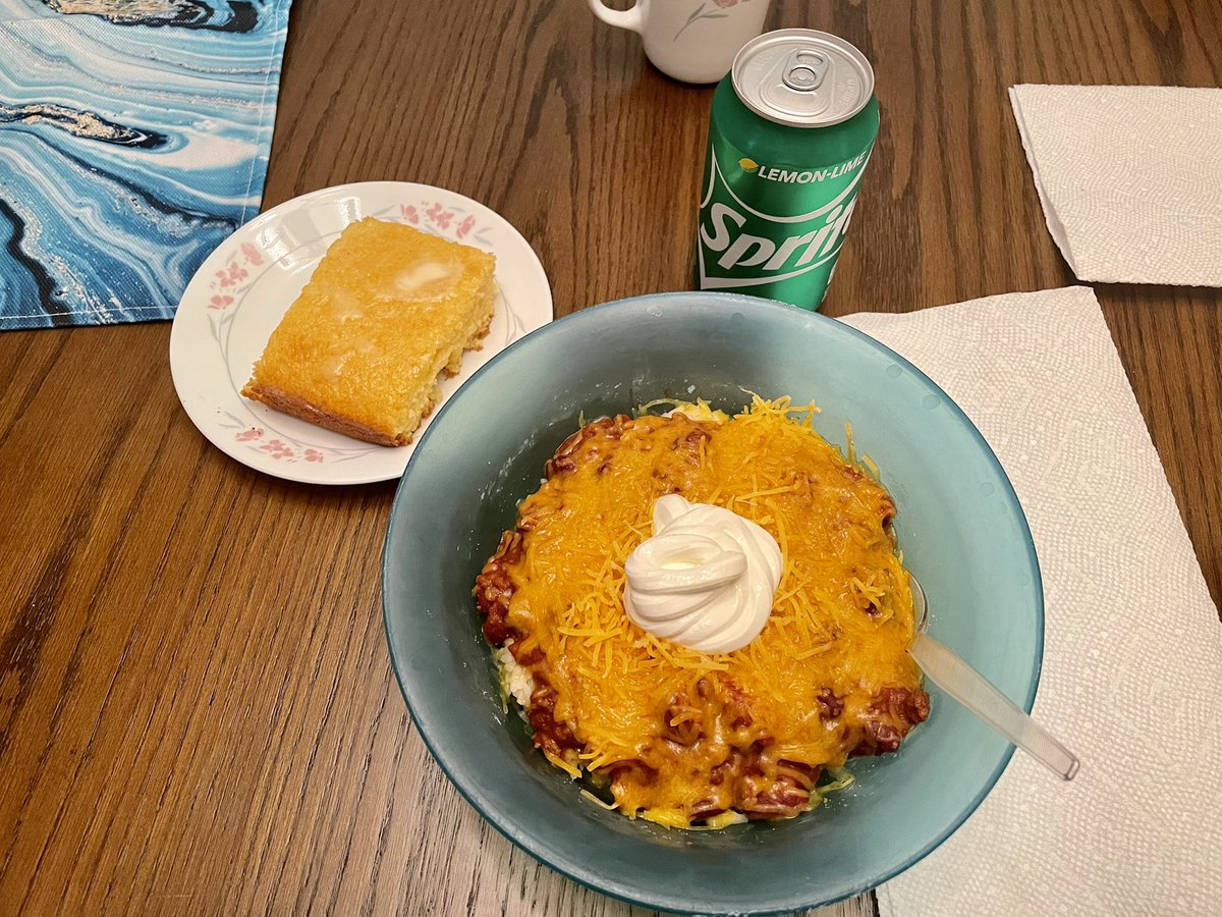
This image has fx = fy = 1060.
(1) How far from the camera would you say the spot at pixel [801, 175] is?
Options: 40 centimeters | 19 centimeters
Solution: 40 centimeters
(2) Which of the cheese melted over chili near [673, 689] and the cornbread slice near [377, 332] is the camera farther from?
Options: the cornbread slice | the cheese melted over chili
Solution: the cornbread slice
(3) Is the white plate near [280, 276] located more distant from the camera compared to the green soda can near [783, 165]?
Options: Yes | No
Solution: Yes
(4) What's the range from the camera to the plastic spoon near [984, 696]?
Options: 22 centimeters | 73 centimeters | 49 centimeters | 33 centimeters
Solution: 33 centimeters
(5) Depth check: which is nearer the camera, the spot at pixel [549, 631] or the spot at pixel [144, 558]?
Options: the spot at pixel [144, 558] | the spot at pixel [549, 631]
Solution: the spot at pixel [549, 631]
(6) What's the distance to the spot at pixel [1124, 201] from the camera position?
Options: 53 centimeters | 101 centimeters | 28 centimeters
Solution: 53 centimeters
(7) Estimate how far the white plate near [280, 276] lies from the cheese melted over chili near [673, 689] in the physical scene.
Options: 59 centimeters | 42 centimeters | 30 centimeters | 83 centimeters
Solution: 30 centimeters
